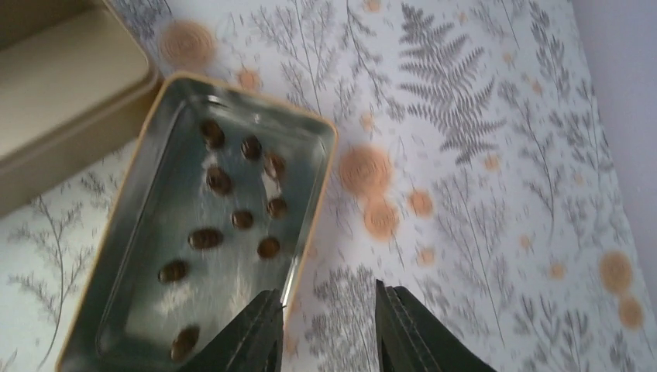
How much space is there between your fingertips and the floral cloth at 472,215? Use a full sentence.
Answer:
The straight-line distance between the gripper tips and the floral cloth at 472,215 is 23.3 cm.
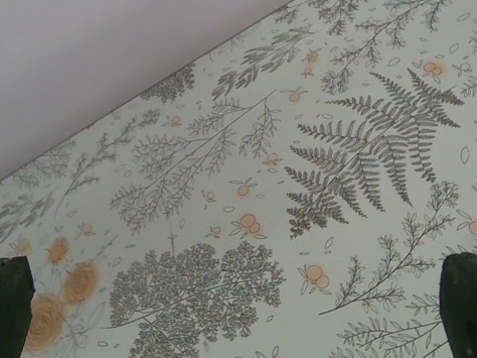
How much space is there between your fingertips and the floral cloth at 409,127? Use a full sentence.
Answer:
The straight-line distance between the gripper tips and the floral cloth at 409,127 is 25.7 cm.
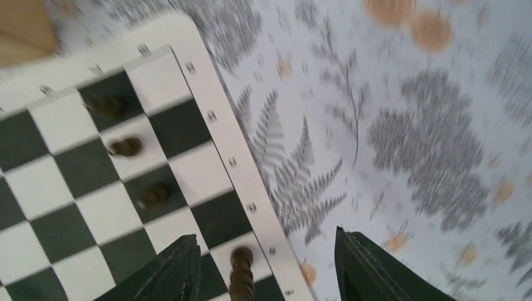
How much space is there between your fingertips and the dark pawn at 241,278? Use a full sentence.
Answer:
The straight-line distance between the gripper tips and the dark pawn at 241,278 is 8.7 cm.
